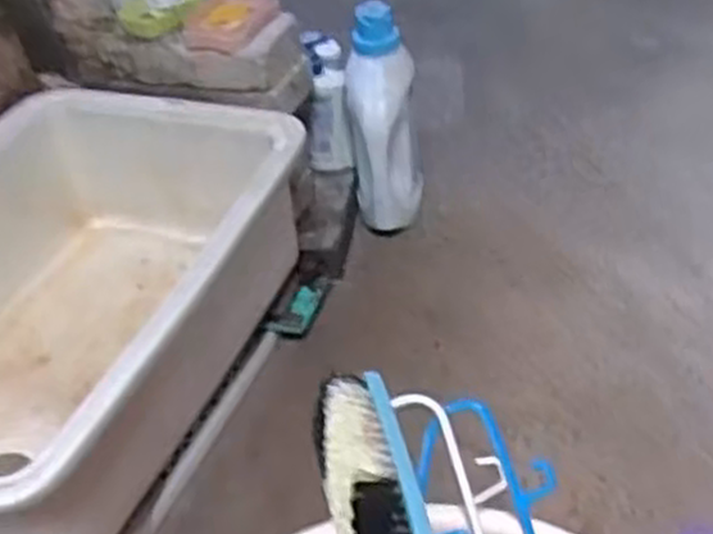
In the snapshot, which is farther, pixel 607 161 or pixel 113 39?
pixel 607 161

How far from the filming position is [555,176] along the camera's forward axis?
1.402m

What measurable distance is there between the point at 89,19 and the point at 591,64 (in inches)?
31.63

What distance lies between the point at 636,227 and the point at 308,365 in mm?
495

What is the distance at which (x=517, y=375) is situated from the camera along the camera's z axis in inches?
43.02

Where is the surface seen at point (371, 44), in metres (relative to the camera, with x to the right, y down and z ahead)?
(0.019, -0.280, 1.233)

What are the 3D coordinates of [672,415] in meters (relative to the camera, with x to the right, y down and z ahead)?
(0.340, 0.160, 1.023)

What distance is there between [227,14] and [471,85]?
0.537m

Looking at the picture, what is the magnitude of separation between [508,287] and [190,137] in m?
0.438

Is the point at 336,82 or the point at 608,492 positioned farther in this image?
the point at 336,82

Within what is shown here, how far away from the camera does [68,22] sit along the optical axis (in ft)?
4.050

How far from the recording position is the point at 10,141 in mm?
1154

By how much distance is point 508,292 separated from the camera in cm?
122.8

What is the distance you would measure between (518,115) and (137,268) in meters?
0.660

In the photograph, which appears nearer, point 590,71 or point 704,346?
point 704,346

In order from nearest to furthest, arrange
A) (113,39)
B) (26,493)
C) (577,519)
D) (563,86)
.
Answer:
(26,493) → (577,519) → (113,39) → (563,86)

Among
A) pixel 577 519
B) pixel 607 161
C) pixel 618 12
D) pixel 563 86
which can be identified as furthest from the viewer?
pixel 618 12

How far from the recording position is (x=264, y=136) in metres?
1.114

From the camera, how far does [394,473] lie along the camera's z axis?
1.232 feet

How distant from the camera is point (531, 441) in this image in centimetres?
102.5

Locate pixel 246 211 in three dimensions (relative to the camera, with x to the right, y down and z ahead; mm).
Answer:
(-116, -58, 1032)

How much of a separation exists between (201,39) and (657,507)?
74.5 cm

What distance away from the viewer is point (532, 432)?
1.032 m
